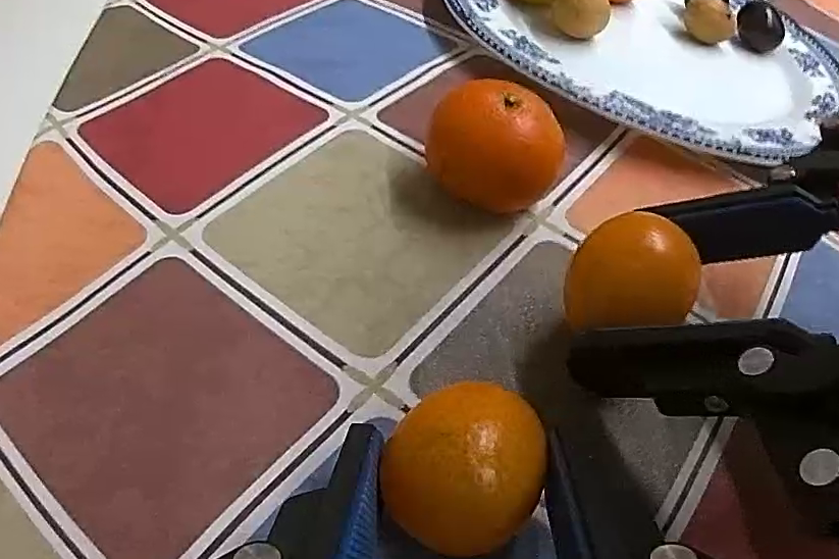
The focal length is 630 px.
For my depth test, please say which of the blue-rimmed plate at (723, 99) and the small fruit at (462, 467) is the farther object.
The blue-rimmed plate, by depth.

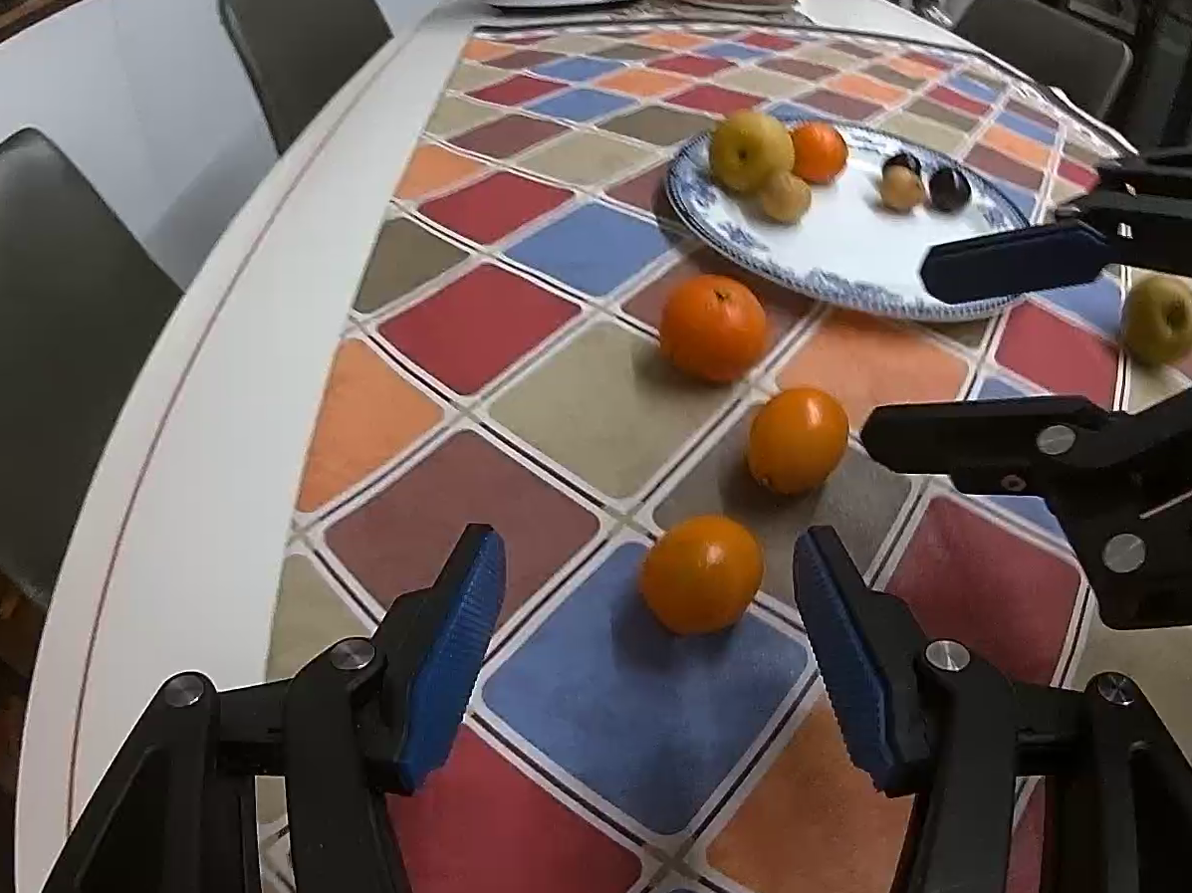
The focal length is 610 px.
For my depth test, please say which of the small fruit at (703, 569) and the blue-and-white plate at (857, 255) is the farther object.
The blue-and-white plate, by depth.

